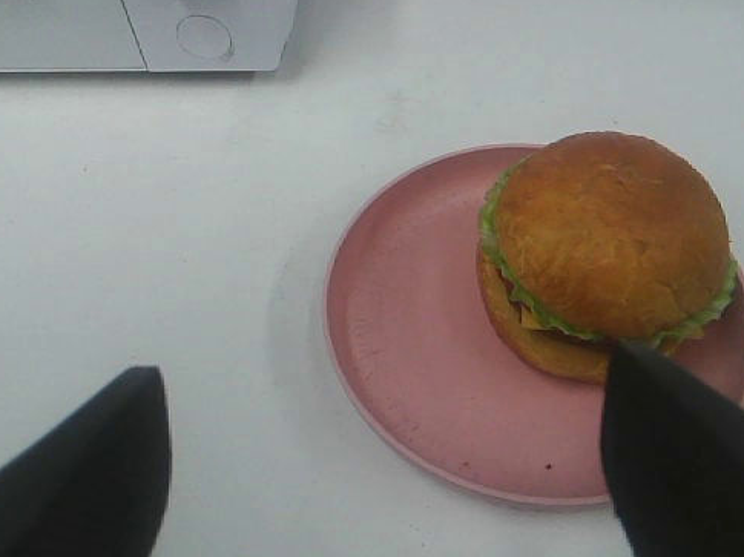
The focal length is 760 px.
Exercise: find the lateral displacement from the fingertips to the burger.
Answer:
right: 10.1 centimetres
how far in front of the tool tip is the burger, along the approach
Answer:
around 19.2 centimetres
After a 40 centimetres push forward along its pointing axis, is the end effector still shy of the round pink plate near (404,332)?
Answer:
nope
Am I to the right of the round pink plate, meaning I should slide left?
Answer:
nope
